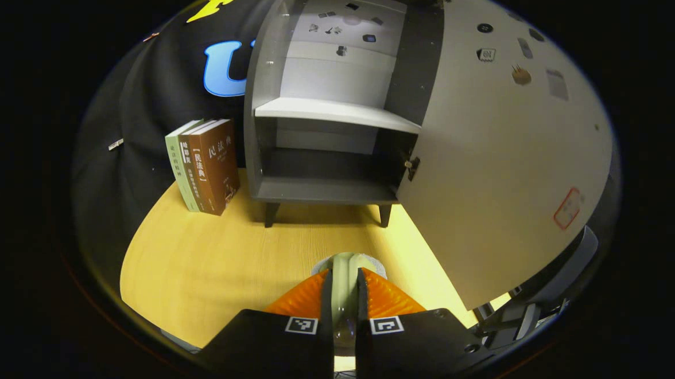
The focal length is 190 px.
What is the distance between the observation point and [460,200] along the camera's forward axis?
0.789 feet

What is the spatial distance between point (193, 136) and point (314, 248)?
40.3cm

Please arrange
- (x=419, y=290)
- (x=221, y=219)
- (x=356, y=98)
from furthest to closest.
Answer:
1. (x=356, y=98)
2. (x=221, y=219)
3. (x=419, y=290)

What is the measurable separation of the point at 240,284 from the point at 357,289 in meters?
0.31

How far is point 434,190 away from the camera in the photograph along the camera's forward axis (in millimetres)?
302

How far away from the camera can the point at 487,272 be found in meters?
0.17

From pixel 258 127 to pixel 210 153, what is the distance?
6.01 inches

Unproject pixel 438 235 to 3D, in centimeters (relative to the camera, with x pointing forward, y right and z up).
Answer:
(27.9, 17.8, -9.4)

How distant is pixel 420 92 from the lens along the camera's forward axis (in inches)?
13.60

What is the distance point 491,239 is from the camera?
176 millimetres

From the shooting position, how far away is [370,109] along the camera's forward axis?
46.2 centimetres

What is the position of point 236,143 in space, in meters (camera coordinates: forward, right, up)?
(0.627, -0.399, 0.203)

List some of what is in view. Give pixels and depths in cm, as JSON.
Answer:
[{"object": "grey cabinet", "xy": [322, 189], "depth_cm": 40.6}, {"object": "wooden table", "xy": [207, 264], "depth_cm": 29.7}]

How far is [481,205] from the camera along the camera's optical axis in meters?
0.20

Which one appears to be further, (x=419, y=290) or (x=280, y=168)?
(x=280, y=168)

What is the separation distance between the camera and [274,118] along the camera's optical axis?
1.506 feet

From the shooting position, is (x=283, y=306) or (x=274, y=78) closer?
(x=283, y=306)

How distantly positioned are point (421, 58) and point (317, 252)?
611 mm
